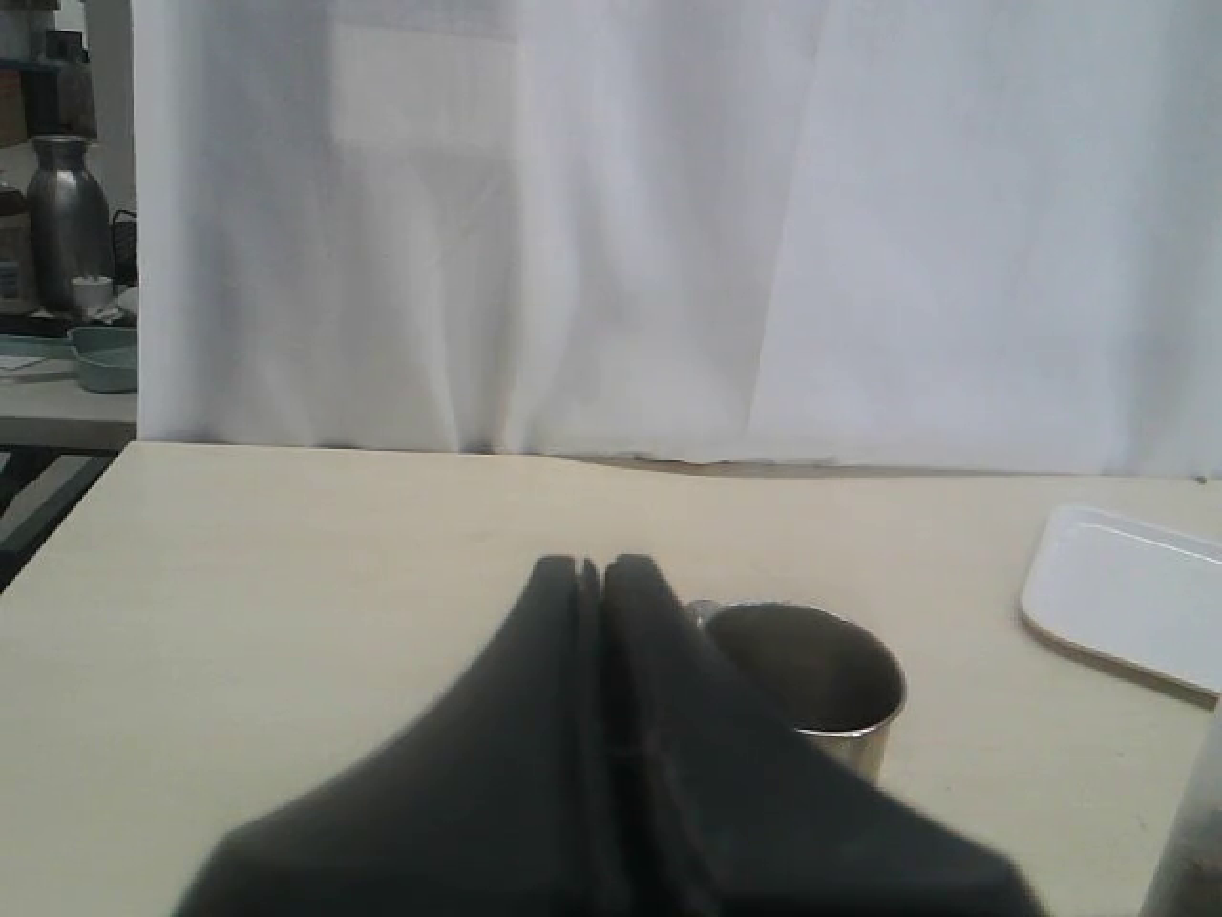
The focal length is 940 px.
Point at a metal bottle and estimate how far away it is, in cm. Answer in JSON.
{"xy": [69, 211], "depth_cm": 93.6}
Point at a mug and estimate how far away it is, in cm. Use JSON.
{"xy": [825, 669], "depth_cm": 38.6}
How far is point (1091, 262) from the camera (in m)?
0.70
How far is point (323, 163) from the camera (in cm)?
61.3
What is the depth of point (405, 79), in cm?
59.9
